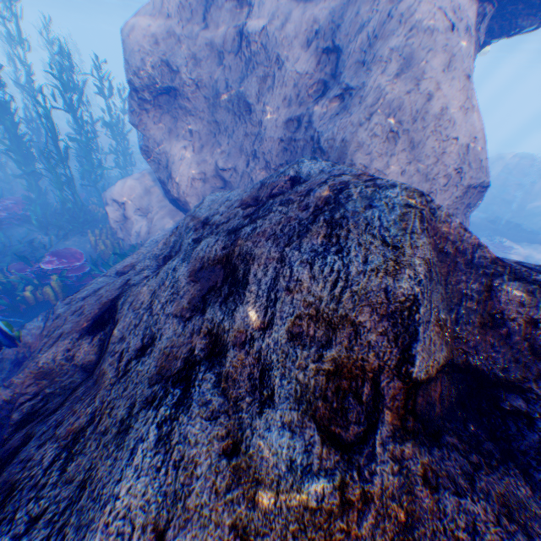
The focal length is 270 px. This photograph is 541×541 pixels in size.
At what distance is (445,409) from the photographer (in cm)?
213

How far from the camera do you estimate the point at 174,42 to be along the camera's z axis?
727cm

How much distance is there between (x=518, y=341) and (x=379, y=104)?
16.3 ft

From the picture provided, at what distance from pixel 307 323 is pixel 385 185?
175 centimetres

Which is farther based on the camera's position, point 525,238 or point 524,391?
point 525,238

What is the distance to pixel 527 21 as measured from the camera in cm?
593

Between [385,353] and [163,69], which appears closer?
[385,353]

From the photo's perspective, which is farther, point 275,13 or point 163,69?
point 163,69

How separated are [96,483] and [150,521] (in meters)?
0.44

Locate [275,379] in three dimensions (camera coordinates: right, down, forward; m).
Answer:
(0.04, 0.76, 1.87)

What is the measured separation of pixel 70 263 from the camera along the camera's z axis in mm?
7723

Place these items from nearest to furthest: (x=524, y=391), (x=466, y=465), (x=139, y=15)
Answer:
(x=466, y=465) → (x=524, y=391) → (x=139, y=15)

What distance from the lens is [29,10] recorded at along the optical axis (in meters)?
51.2

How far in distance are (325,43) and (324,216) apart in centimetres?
601

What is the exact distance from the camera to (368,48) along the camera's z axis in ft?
18.4

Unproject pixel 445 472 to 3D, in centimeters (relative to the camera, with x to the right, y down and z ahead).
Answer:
(108, 125, 167)

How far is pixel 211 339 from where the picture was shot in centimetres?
224

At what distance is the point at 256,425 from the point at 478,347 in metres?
1.95

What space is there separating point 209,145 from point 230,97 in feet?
4.74

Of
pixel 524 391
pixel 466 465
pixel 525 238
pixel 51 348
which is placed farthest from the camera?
pixel 525 238

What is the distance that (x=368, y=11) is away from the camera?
5.66 metres

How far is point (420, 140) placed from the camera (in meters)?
5.35

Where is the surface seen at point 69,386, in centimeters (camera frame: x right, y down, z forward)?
(-213, 123, 287)
